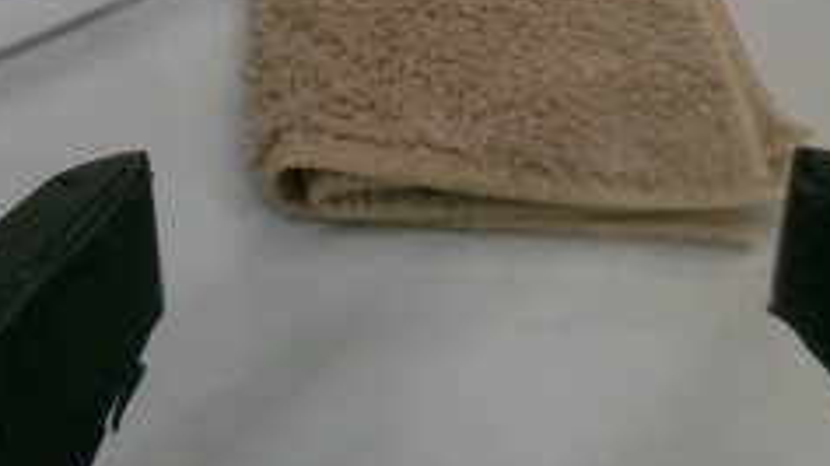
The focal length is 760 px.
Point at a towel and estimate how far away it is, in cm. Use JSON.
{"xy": [506, 82], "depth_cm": 17.8}
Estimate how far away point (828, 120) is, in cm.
21.1
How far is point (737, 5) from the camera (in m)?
0.231
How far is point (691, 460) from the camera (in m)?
0.154
